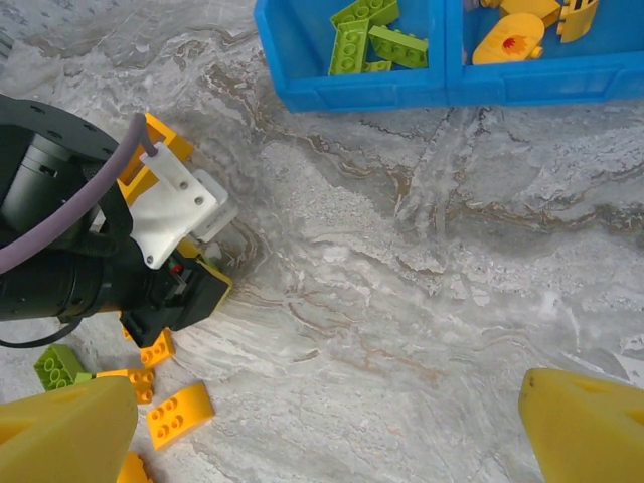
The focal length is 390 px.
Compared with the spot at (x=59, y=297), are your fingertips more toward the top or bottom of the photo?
bottom
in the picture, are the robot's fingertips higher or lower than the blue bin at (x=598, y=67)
lower
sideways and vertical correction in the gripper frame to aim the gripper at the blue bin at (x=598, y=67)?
right: 0.19 meters / up: 0.07 meters
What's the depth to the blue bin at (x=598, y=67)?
approx. 0.26 meters
